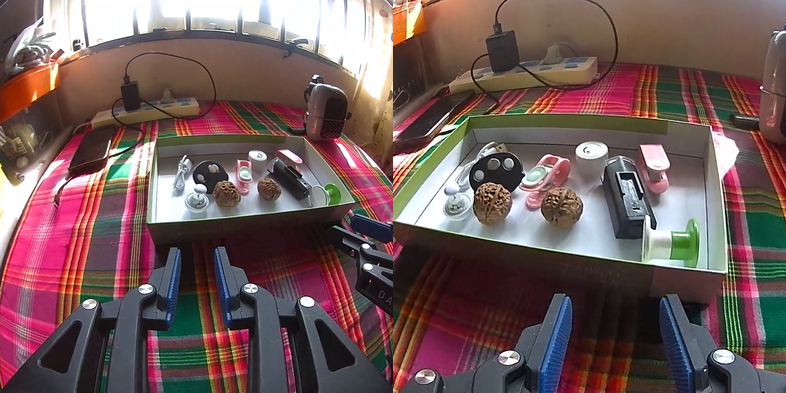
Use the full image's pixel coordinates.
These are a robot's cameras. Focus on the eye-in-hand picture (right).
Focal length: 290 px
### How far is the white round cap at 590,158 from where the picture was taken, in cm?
22.8 centimeters, roughly.

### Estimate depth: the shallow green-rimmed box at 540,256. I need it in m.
Around 0.150 meters.

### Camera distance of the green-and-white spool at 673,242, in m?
About 0.154 meters.

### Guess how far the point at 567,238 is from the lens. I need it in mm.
195 millimeters.

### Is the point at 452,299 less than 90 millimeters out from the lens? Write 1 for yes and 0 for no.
0

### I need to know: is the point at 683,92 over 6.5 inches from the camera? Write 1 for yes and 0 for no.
1

